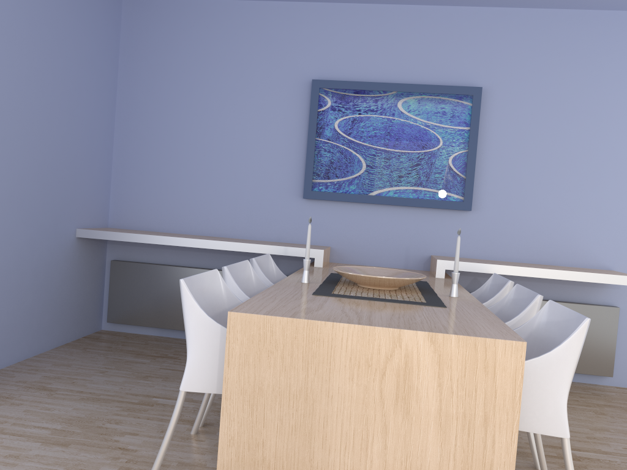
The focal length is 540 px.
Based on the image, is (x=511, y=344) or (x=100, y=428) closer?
(x=511, y=344)

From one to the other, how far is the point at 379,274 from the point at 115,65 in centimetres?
280

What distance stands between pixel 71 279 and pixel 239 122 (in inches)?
67.4

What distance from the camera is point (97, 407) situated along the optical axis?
280 cm

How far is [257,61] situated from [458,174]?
1766mm

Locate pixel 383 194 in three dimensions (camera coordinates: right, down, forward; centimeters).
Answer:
(52, -30, 406)

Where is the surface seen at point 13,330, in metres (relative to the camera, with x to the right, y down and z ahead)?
(-1.86, 0.59, 3.36)

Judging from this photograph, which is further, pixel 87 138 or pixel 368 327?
pixel 87 138

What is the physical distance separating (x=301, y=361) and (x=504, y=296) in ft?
5.43

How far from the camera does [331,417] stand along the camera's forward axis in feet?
6.08

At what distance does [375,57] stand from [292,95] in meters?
0.69

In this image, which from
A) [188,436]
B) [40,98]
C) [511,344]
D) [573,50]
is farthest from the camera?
[573,50]

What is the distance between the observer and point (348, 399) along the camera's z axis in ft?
6.05

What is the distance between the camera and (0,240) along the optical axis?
319 centimetres

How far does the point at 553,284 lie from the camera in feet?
13.1

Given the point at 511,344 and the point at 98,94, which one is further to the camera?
the point at 98,94

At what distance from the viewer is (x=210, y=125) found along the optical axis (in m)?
4.28

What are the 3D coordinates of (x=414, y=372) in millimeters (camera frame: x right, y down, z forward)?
(338, 459, 1813)

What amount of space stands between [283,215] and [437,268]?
1280mm

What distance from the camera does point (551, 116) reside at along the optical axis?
395 centimetres

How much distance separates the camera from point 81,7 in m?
3.80

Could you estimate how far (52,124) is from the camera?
11.8ft

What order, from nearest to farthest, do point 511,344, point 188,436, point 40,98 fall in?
point 511,344 → point 188,436 → point 40,98
